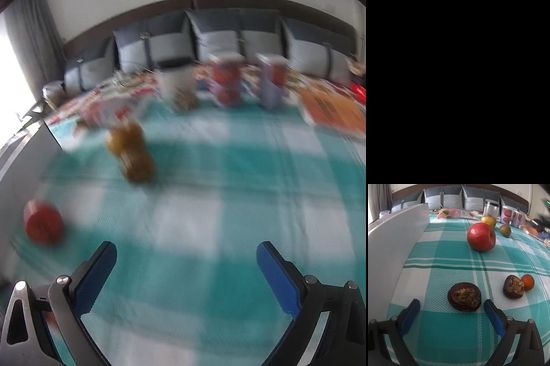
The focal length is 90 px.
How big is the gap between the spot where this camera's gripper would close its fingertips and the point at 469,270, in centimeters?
6.1

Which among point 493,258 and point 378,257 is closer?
point 378,257

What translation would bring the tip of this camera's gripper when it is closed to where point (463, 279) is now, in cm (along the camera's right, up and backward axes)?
(1.9, 2.9, -1.1)

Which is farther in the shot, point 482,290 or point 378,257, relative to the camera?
point 482,290

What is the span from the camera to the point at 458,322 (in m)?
0.098

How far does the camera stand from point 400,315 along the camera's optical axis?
0.064 meters

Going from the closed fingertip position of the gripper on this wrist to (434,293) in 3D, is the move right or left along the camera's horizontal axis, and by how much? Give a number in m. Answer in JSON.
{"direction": "left", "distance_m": 0.025}

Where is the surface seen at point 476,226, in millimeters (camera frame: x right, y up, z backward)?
(38, 100, -157)

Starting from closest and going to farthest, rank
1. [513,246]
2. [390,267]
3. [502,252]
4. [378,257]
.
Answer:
[378,257] → [390,267] → [502,252] → [513,246]

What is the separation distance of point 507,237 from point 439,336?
349 millimetres

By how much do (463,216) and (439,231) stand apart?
0.194 metres

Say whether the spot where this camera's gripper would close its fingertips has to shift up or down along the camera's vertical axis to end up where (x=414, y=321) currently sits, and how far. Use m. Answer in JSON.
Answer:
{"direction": "down", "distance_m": 0.025}

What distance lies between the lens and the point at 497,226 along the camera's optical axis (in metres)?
0.352

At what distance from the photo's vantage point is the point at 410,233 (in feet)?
0.540

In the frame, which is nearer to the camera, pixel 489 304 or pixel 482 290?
pixel 489 304

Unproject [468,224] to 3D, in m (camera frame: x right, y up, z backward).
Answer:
(0.044, 0.206, -0.312)

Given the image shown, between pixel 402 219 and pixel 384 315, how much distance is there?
17.6cm

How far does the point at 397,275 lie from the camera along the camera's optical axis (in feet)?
0.414

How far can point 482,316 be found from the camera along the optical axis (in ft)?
0.341

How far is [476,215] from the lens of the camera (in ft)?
1.449

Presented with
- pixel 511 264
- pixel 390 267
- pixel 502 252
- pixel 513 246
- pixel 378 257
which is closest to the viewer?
pixel 378 257

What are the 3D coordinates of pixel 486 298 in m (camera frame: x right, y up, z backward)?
(0.041, -0.035, -0.121)

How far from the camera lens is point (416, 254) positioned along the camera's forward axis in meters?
0.175

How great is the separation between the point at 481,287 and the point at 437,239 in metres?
0.176

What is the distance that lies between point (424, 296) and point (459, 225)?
11.45 inches

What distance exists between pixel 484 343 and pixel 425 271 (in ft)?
0.478

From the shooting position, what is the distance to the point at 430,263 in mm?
159
